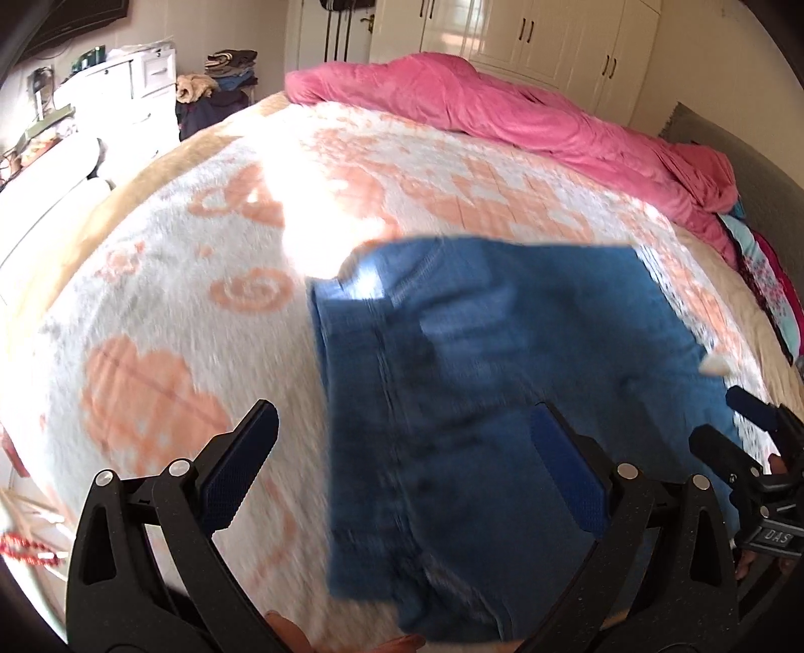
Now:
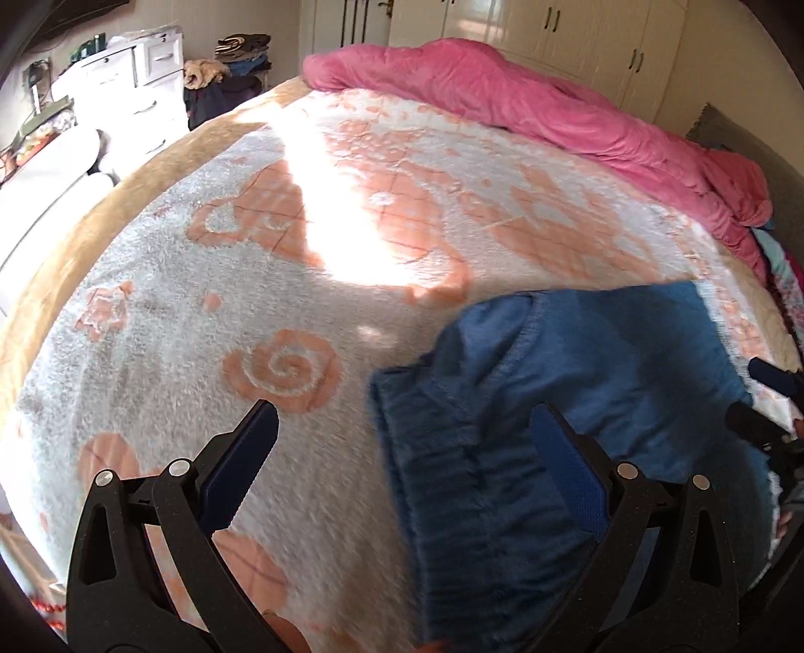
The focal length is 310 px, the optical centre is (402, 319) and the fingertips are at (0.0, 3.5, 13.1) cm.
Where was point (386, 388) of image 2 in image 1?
[321, 293]
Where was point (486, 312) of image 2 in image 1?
[402, 246]
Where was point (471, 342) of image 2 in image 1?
[389, 266]
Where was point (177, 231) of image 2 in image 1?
[180, 208]
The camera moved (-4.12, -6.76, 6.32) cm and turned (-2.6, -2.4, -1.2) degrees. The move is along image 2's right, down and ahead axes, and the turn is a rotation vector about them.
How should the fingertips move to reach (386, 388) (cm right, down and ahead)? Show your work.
Same point in image 1: (321, 293)
Lens distortion: small
Without the rotation = (321, 293) rotated by (2.6, 2.4, 1.2) degrees = (335, 278)
Shift in y = 278 - 388 = -110 px
Pixels from centre = 278 - 319 = -41 px
Depth = (focal length * move down - pixels from centre * move ahead) / shift = (310 * (-6.76) - (-41) * 6.32) / (-110) = (-2095.6 - (-259.12)) / (-110) = -1836.48 / (-110) = 16.7 cm
Right of the camera = (x - centre x) * depth / focal length = (386 - 402) * 16.7 / 310 = -0.9 cm
Down from the camera = (y - centre y) * depth / focal length = (388 - 319) * 16.7 / 310 = 3.7 cm
From the fingertips = (right, down, depth) - fingertips = (-0.9, 3.7, 16.7) - (0.0, 3.5, 13.1) = (-0.9, 0.2, 3.6) cm
Is that point where the fingertips would close? no
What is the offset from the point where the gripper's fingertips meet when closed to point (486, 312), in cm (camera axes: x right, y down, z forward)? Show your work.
Same point in image 1: (402, 246)
Lens distortion: small
Without the rotation = (402, 246) rotated by (2.6, 2.4, 1.2) degrees = (417, 231)
Shift in y = 231 - 312 = -81 px
Pixels from centre = 231 - 319 = -88 px
Depth = (focal length * move down - pixels from centre * move ahead) / shift = (310 * (-6.76) - (-88) * 6.32) / (-81) = (-2095.6 - (-556.16)) / (-81) = -1539.44 / (-81) = 19.0 cm
Right of the camera ≈ 5.3 cm
Down from the camera ≈ -0.5 cm
From the fingertips = (right, down, depth) - fingertips = (5.3, -0.5, 19.0) - (0.0, 3.5, 13.1) = (5.3, -4.0, 5.9) cm
Is that point where the fingertips would close? no
